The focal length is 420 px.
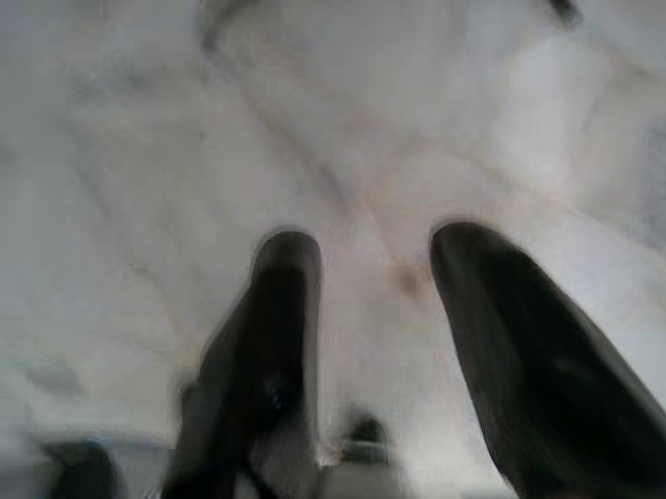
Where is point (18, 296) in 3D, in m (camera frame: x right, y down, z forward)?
(-0.599, 0.094, 0.795)

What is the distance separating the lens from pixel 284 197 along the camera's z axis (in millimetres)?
706

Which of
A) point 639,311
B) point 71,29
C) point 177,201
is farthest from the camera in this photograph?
point 71,29

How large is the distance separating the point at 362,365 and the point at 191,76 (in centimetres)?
62.5

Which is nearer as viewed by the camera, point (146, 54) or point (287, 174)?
point (287, 174)

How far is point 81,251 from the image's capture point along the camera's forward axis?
786 mm

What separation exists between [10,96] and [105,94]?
0.688 feet

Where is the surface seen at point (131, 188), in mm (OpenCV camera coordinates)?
(-382, -111, 793)

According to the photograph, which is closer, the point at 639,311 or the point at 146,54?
the point at 639,311

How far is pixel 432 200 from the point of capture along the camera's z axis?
668 millimetres

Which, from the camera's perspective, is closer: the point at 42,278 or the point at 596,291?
the point at 596,291

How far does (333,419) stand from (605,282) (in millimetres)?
455

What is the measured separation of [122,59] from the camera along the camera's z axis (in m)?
0.831

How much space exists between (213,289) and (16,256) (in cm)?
43.9

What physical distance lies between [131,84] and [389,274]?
629 millimetres

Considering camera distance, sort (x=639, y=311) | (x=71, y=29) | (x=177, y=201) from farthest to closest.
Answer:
(x=71, y=29)
(x=177, y=201)
(x=639, y=311)

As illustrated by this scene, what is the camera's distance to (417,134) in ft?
2.269

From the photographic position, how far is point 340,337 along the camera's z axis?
0.656 metres

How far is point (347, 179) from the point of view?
0.693 meters

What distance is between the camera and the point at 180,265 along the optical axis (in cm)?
71.9

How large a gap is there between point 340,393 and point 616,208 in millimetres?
505

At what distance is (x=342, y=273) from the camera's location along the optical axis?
2.196ft

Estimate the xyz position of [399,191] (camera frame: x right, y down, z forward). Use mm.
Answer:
(106, -89, 677)
